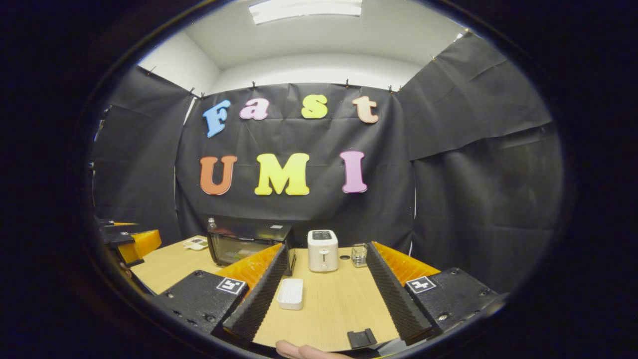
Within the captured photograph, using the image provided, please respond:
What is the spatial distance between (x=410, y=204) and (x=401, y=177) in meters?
0.23

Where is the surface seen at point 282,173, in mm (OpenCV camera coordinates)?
(-243, -74, 1023)

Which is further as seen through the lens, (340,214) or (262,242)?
(340,214)

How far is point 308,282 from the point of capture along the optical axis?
50.7 centimetres

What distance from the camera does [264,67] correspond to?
1142mm

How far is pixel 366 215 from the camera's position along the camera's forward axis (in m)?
1.01

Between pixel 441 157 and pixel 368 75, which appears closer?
pixel 441 157

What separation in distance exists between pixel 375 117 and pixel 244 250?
1.27 meters

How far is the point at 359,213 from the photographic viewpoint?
101.1 centimetres

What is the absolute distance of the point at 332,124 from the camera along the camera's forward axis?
1089 mm

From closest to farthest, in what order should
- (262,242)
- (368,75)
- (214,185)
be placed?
1. (262,242)
2. (214,185)
3. (368,75)

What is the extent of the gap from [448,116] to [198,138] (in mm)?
1677

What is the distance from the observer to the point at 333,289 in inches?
17.95

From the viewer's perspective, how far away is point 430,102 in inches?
28.99

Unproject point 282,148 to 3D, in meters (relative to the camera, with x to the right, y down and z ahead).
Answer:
(-0.254, -0.266, 1.048)

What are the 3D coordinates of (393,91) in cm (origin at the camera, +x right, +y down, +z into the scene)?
(65.9, -93.7, 112.3)

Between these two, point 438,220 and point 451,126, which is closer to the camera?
point 451,126

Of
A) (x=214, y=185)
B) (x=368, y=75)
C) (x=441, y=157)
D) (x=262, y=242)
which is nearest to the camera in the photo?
(x=262, y=242)

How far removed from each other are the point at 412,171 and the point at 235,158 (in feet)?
4.19

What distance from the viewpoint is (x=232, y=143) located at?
39.42 inches

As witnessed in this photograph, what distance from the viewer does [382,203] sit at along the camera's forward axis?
101.9 centimetres

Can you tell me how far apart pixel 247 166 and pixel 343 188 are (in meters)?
0.66

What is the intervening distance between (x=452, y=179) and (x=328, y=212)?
78.5cm
